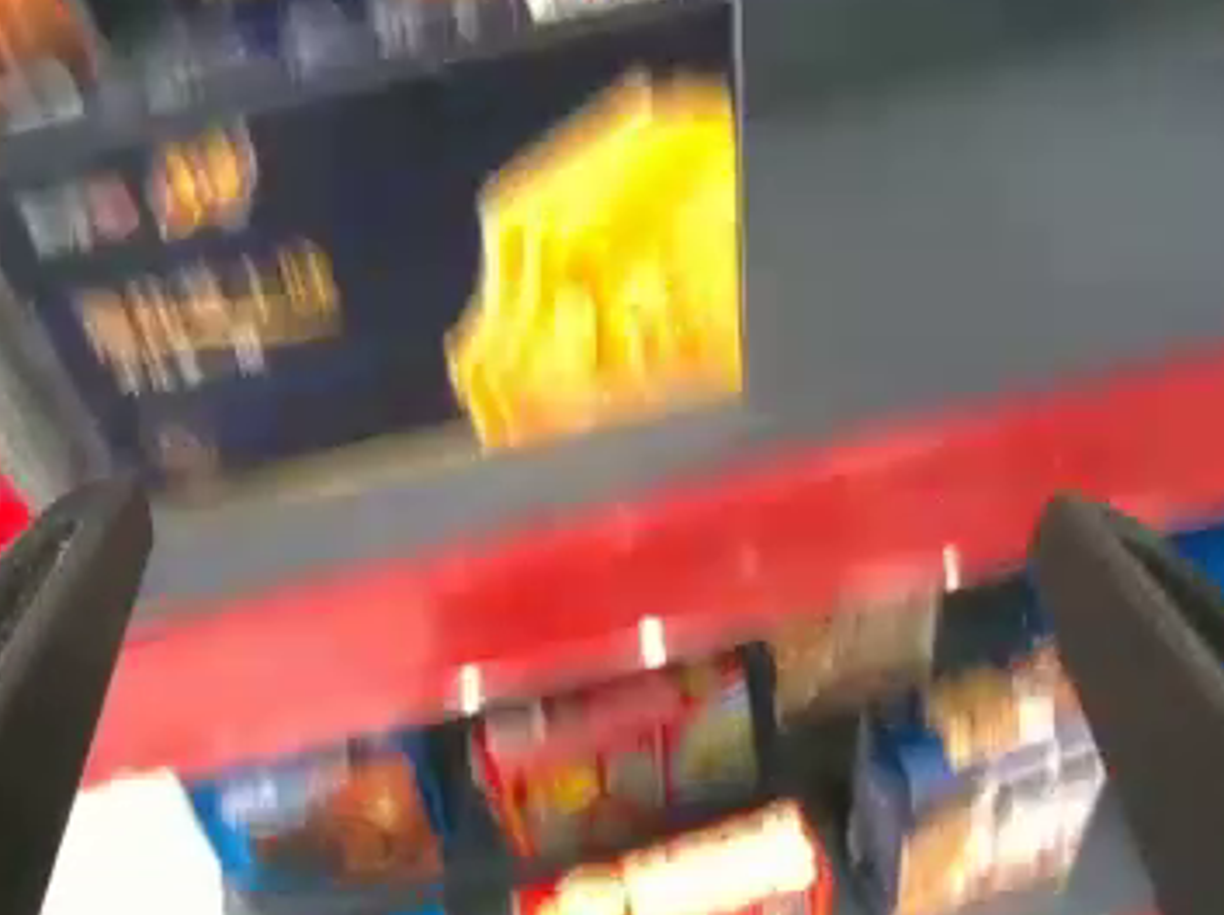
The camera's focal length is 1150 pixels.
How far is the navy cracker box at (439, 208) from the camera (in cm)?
24.0
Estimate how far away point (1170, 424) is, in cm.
28.5
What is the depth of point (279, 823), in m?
0.622
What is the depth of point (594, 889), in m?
0.561
